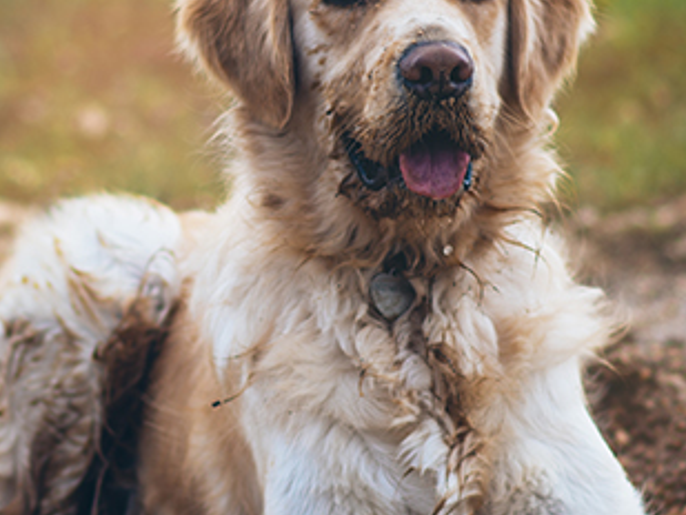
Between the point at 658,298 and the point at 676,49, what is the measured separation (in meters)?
2.82

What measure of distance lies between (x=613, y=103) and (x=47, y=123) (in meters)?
3.22

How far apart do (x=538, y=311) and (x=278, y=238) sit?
60 centimetres

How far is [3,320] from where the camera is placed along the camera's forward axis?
391 centimetres

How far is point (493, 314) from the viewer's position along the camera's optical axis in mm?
3138

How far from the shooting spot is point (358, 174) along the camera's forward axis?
3047 millimetres

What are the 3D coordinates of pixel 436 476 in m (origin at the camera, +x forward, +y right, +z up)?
(2.96, 0.19, -0.45)

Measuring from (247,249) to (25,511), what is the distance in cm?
111

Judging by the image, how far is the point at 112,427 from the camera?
12.7 ft

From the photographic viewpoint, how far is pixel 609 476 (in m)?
3.06

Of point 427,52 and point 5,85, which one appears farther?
point 5,85

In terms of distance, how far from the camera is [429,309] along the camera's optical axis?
310 cm

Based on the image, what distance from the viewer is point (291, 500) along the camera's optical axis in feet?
9.84

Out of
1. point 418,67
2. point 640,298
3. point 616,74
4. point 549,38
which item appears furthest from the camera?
point 616,74

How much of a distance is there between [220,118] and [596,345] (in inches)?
40.2

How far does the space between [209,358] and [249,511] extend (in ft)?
1.25

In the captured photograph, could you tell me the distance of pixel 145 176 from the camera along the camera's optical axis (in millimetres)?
7223

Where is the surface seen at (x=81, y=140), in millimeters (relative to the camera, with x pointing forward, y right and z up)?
(7974, -1509, 675)

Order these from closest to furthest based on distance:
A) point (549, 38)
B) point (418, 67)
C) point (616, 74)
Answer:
1. point (418, 67)
2. point (549, 38)
3. point (616, 74)

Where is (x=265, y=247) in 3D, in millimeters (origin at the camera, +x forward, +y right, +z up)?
(3238, -179, 23)

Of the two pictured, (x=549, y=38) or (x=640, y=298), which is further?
(x=640, y=298)

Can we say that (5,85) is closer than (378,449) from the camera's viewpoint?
No

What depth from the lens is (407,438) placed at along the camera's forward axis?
9.80 feet
